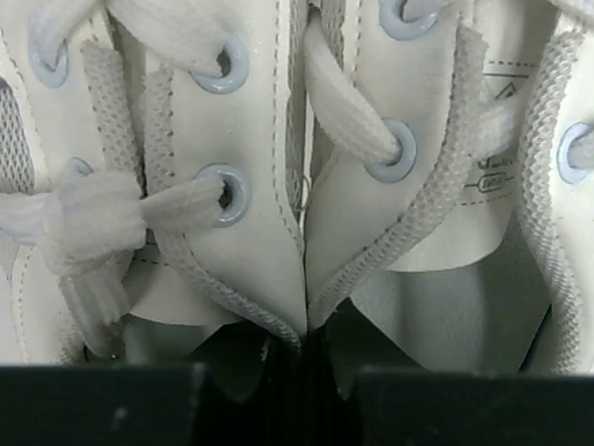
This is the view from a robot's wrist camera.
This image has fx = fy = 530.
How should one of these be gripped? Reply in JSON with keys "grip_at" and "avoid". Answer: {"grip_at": "the padded edge of the opening", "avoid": "pulling on the loose laces"}
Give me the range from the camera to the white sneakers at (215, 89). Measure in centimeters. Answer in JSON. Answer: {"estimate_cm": 8.3}
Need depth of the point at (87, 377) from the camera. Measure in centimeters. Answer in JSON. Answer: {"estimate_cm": 3.5}
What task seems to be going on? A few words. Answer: Picking up or handling shoes
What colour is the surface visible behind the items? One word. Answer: Grey
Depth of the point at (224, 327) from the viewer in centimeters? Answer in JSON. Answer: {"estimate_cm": 9.9}
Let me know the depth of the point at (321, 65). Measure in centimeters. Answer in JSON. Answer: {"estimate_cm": 8.4}
